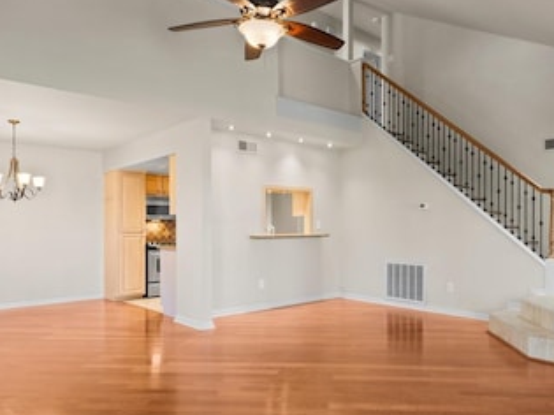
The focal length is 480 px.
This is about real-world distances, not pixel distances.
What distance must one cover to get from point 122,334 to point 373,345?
110 inches

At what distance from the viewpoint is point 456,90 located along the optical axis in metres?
7.87

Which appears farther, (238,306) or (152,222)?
(152,222)

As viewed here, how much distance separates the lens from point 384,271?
23.8 feet

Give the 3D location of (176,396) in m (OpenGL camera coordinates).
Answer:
(-0.72, -1.39, -3.49)

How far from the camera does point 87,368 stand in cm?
420

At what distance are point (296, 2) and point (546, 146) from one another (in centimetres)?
489

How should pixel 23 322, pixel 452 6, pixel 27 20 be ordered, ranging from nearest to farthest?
pixel 27 20 < pixel 452 6 < pixel 23 322

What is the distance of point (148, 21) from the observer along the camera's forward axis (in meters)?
4.79

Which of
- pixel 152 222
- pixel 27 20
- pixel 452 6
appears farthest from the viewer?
pixel 152 222

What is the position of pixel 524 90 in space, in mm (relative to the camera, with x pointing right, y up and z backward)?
(3732, 1741, -7005)

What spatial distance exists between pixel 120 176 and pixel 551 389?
673cm

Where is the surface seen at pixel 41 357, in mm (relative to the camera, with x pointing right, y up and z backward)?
(-2174, -1409, -4545)

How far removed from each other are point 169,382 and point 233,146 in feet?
11.7

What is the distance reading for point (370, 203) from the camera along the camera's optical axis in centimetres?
745

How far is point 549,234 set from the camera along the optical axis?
5.87m

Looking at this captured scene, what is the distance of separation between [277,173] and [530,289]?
3.75 metres

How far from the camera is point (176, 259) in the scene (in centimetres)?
606

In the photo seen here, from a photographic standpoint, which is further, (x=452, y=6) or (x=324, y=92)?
(x=324, y=92)

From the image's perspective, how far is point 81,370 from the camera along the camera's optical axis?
4147 mm

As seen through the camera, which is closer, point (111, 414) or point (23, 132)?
point (111, 414)

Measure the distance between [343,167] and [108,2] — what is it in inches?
174

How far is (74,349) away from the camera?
4834 millimetres
